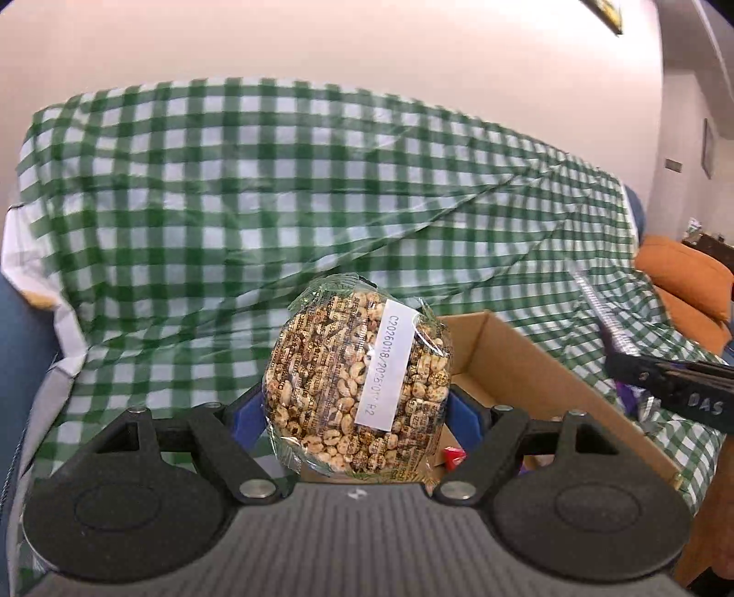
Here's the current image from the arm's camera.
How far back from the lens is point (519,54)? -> 72.1 centimetres from the camera.
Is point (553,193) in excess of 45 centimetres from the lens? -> yes
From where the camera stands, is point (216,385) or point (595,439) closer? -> Point (595,439) sits closer.
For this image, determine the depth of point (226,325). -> The depth is 51.7 centimetres.
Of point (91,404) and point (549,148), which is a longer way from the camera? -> Looks like point (549,148).
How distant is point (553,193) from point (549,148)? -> Approximately 13.8 centimetres.
